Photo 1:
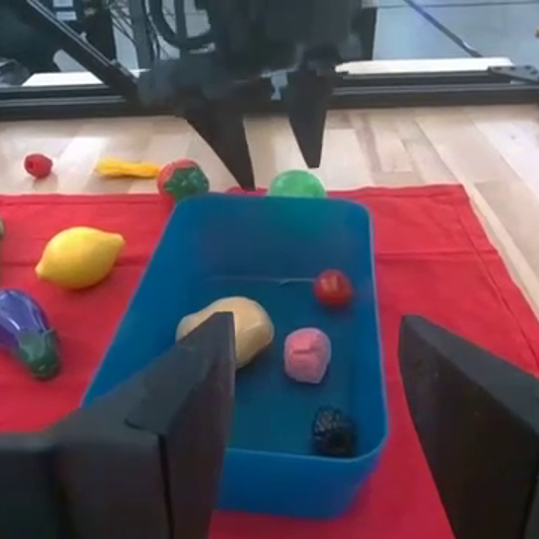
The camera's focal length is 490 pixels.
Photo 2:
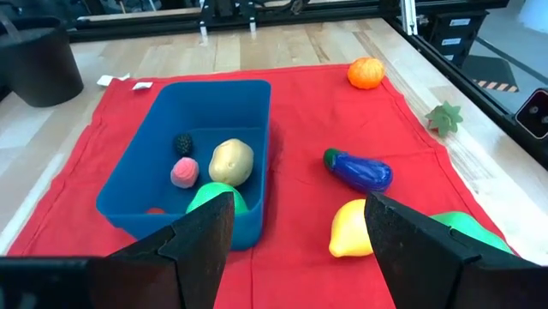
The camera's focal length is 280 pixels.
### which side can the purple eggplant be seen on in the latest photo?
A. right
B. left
A. right

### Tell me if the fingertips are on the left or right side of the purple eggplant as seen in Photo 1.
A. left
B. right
B. right

